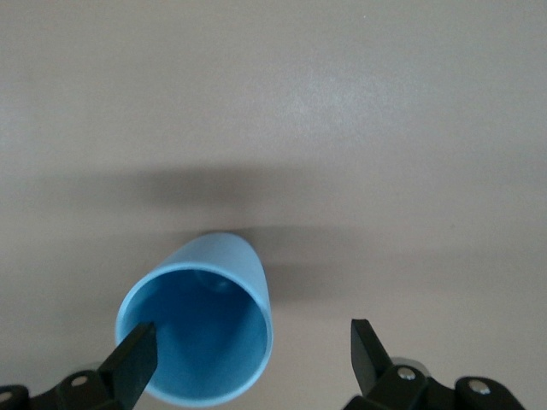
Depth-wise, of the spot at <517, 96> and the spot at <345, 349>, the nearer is the spot at <517, 96>.
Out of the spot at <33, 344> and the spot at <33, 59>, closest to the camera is the spot at <33, 59>.
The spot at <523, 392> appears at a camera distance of 27.6 cm.
